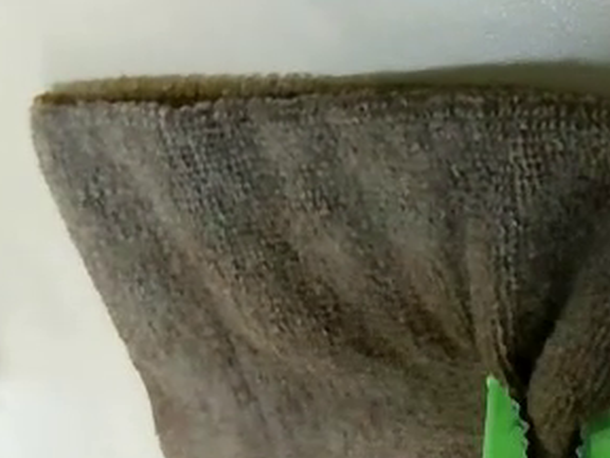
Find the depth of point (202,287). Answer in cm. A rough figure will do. About 17 cm from the camera.
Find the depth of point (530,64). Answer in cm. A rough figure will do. About 12 cm from the camera.
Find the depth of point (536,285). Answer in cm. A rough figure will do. About 13 cm from the camera.
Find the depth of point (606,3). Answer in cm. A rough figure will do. About 11 cm from the camera.
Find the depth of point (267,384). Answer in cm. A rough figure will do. About 17 cm from the camera.
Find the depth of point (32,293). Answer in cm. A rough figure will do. About 21 cm from the camera.
